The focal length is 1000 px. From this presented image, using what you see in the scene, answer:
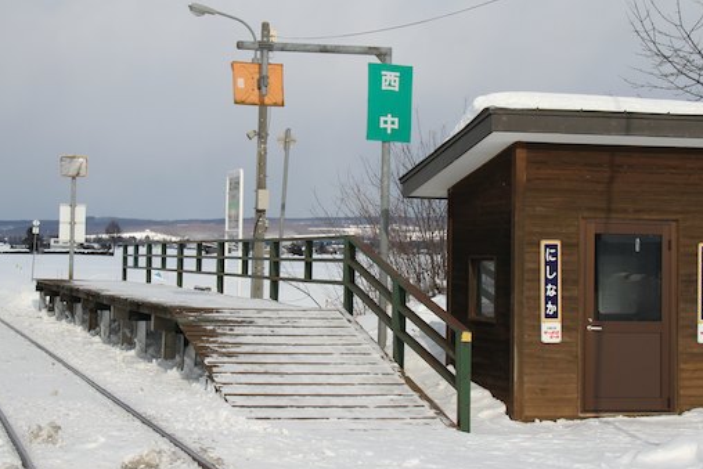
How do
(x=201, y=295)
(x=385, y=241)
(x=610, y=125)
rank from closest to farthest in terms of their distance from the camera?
(x=610, y=125)
(x=385, y=241)
(x=201, y=295)

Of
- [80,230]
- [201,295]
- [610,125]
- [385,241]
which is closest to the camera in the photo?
[610,125]

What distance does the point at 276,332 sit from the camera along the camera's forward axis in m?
13.0

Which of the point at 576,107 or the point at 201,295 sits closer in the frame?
the point at 576,107

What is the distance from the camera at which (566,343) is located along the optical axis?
11.5 m

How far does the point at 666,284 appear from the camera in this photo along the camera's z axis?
11749 millimetres

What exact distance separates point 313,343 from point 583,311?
3.37 metres

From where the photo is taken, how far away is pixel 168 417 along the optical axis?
418 inches

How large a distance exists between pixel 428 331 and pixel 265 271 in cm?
1830

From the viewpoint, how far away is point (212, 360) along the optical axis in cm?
1170

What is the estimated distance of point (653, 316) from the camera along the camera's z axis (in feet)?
38.6

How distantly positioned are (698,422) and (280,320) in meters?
5.46

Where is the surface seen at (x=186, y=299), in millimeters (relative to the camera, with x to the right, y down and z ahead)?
(-2750, 1081, 16617)

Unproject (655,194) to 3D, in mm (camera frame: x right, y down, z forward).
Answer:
(3560, -471, 11769)

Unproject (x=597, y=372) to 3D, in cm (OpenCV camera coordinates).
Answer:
(284, 160, 1159)

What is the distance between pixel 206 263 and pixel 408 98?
5041 cm

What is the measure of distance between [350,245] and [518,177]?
9.07ft

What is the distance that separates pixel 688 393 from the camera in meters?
11.8

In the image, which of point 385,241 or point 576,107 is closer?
point 576,107

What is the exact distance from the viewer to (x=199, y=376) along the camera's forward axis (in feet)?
44.5

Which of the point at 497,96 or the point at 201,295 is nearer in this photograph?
the point at 497,96

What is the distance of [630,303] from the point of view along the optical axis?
38.7 feet

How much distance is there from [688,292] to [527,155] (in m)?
2.52
